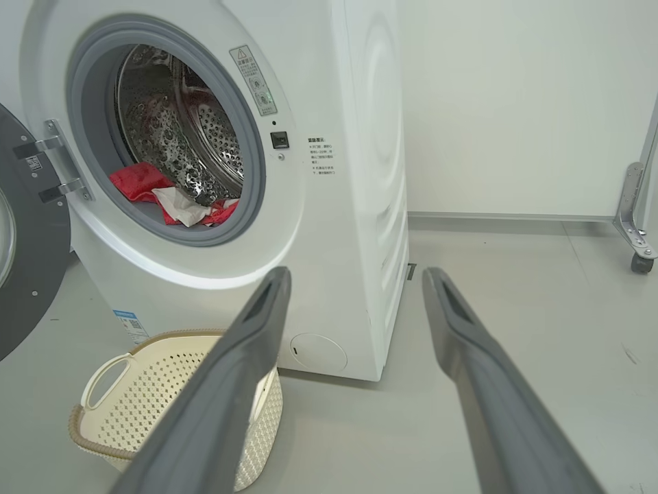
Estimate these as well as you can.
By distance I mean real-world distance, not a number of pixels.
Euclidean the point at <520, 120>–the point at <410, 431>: 28.5 inches
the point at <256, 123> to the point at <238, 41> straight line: 3.3 inches
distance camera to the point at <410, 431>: 19.2 inches
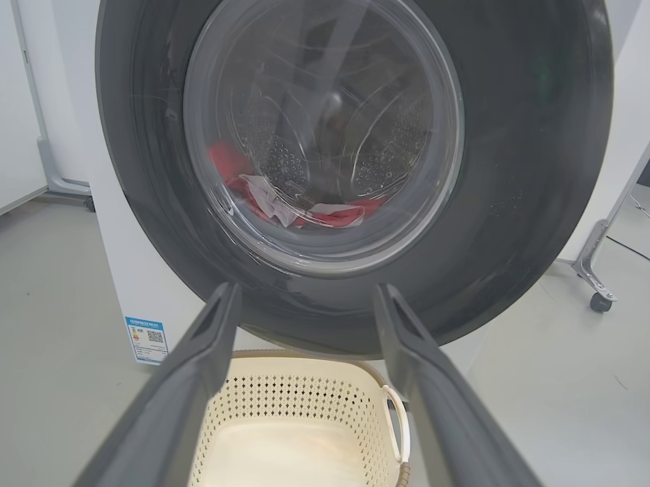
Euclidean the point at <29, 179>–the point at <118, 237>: 32.6 inches
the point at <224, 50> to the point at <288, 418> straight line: 18.5 inches
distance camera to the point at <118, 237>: 15.6 inches
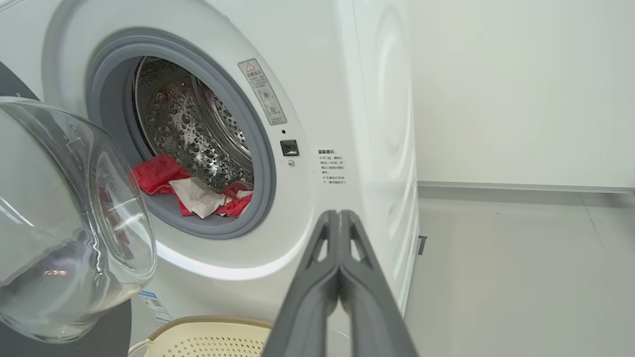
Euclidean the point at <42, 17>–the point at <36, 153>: 8.2 inches
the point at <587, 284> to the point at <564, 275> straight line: 1.7 inches
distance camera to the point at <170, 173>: 22.8 inches
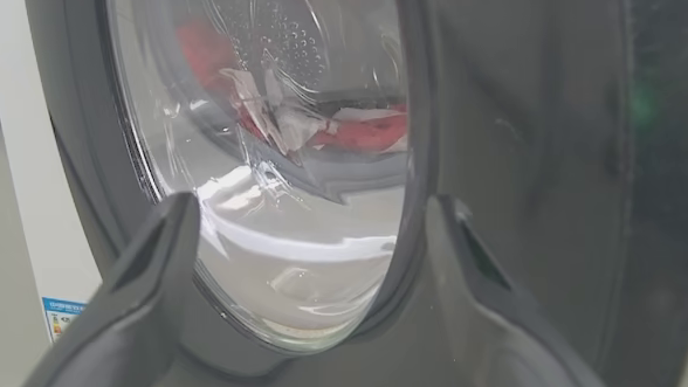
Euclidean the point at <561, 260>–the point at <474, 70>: 1.6 inches
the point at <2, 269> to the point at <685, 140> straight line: 30.0 inches
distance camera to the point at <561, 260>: 4.3 inches
